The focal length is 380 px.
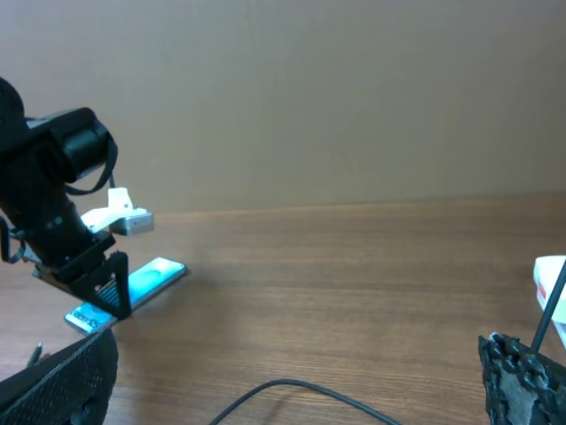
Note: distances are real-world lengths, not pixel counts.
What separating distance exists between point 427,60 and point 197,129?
1.233ft

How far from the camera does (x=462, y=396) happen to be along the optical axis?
28.1 cm

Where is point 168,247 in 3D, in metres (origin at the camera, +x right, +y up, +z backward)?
(-0.179, -0.055, -0.608)

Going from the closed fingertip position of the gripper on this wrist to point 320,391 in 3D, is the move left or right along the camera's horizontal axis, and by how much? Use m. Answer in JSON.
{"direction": "right", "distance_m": 0.026}

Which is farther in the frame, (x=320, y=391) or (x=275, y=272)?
(x=275, y=272)

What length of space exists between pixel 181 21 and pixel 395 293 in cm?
49.8

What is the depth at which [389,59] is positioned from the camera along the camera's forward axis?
0.526 metres

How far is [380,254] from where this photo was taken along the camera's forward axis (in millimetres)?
479

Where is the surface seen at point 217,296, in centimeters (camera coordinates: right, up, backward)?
(-7.7, -10.1, -46.1)

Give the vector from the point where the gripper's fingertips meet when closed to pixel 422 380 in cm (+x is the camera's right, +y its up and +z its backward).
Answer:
(10.8, -10.0, -20.5)

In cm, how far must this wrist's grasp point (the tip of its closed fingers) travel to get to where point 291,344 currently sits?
28.7

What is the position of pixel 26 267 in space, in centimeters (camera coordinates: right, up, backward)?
(-41.4, -8.9, -63.5)

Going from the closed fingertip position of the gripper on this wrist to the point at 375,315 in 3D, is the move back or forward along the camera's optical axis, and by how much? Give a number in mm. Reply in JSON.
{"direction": "forward", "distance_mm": 284}

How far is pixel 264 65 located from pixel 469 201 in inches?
14.64

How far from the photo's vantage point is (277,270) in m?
0.488

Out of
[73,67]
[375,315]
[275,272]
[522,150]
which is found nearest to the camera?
[375,315]

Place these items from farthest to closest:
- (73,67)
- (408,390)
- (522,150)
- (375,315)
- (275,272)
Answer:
(73,67)
(522,150)
(275,272)
(375,315)
(408,390)

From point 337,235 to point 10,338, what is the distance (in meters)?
0.424

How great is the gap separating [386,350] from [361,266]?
5.53 inches

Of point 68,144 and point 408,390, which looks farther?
point 68,144

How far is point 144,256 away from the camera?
23.51 inches

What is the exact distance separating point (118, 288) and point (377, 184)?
0.401m

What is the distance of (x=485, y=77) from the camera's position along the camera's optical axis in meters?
0.503

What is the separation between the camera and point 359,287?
0.426 meters

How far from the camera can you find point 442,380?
0.973 ft

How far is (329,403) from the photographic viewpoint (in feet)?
0.982

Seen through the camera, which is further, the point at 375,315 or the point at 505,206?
the point at 505,206
